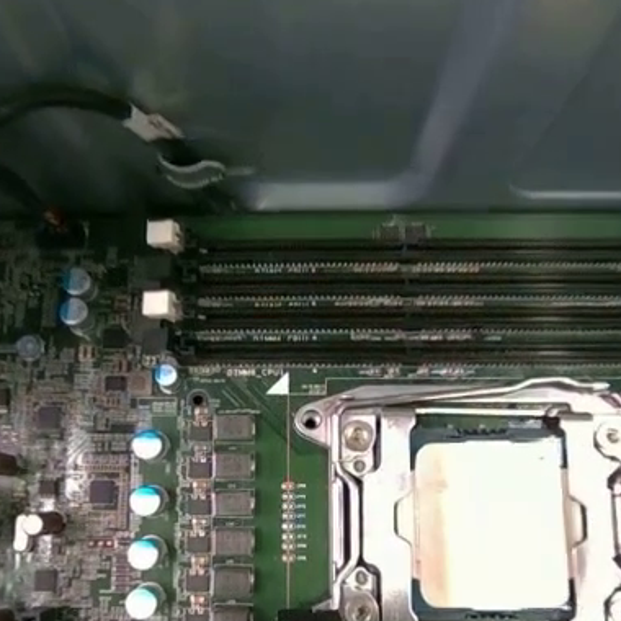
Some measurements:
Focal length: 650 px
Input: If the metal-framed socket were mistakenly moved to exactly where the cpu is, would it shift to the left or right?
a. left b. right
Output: b
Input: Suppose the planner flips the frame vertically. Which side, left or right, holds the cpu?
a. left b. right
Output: b
